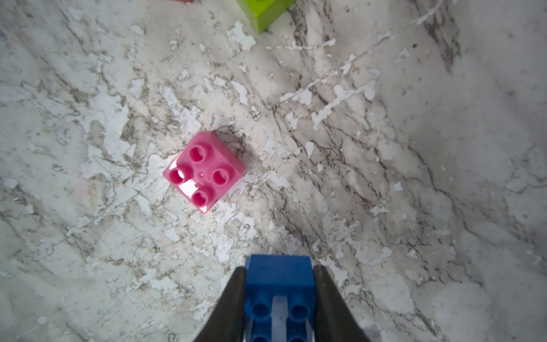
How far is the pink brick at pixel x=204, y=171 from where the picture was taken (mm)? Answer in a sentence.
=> The camera sees the pink brick at pixel x=204, y=171 at a depth of 106 millimeters.
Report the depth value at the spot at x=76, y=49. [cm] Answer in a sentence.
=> The range from the camera to the spot at x=76, y=49 is 11.0 centimeters.
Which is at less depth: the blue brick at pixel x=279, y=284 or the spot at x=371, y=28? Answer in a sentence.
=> Looking at the blue brick at pixel x=279, y=284 and the spot at x=371, y=28, the camera sits closer to the blue brick at pixel x=279, y=284.
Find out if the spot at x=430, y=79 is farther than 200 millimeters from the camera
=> Nope.
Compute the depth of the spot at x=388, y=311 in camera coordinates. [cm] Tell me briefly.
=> The spot at x=388, y=311 sits 15.0 centimeters from the camera.
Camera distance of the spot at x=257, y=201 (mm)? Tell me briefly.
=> The spot at x=257, y=201 sits 130 millimeters from the camera.
